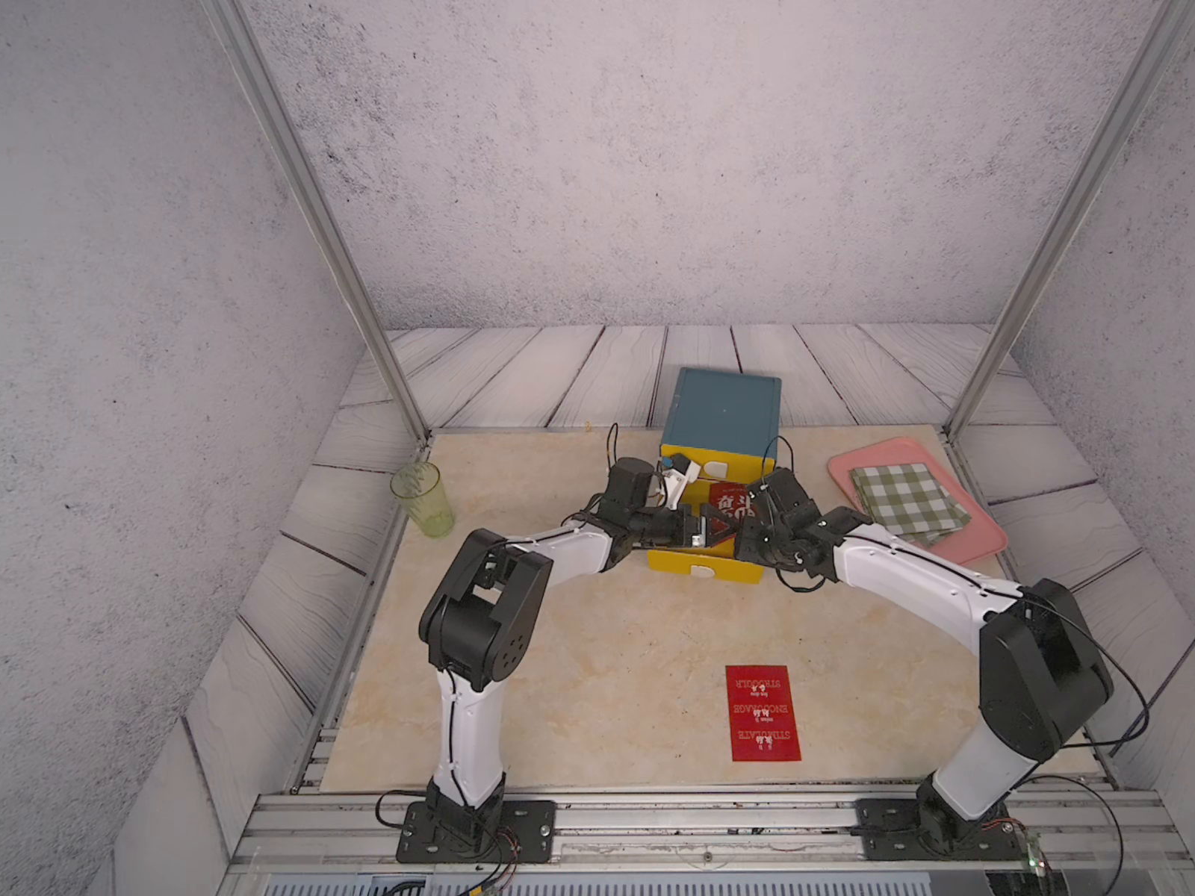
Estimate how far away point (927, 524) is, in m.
1.052
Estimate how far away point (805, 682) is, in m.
0.881
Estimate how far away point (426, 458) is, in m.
1.206
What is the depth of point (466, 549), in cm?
56.8
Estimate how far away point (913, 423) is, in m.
1.267
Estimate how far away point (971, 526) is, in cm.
106.1
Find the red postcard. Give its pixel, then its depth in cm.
(761, 719), 84.2 cm
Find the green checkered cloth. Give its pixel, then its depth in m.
(910, 499), 1.095 m
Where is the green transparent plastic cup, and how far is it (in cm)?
(435, 520), 103.6 cm
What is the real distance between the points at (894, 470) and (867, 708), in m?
0.483
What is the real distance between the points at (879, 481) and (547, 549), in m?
0.759
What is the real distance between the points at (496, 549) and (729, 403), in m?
0.518
